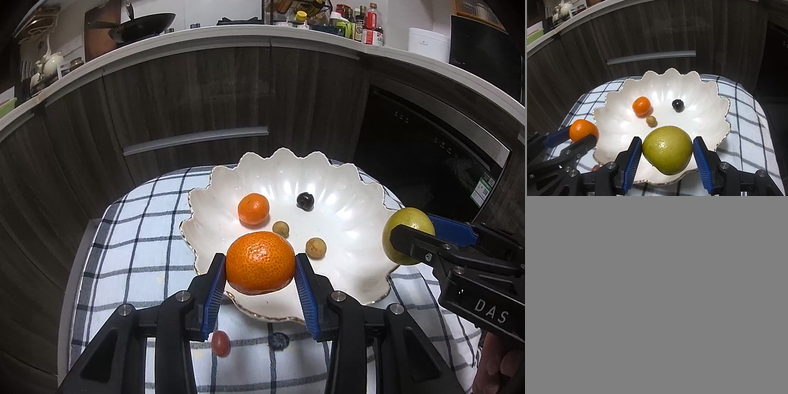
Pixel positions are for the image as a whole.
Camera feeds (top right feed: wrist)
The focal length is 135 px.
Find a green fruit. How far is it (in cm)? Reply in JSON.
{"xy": [667, 150], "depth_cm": 10.2}
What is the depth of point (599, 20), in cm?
60.1
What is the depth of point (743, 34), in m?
0.560
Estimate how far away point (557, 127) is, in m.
0.741
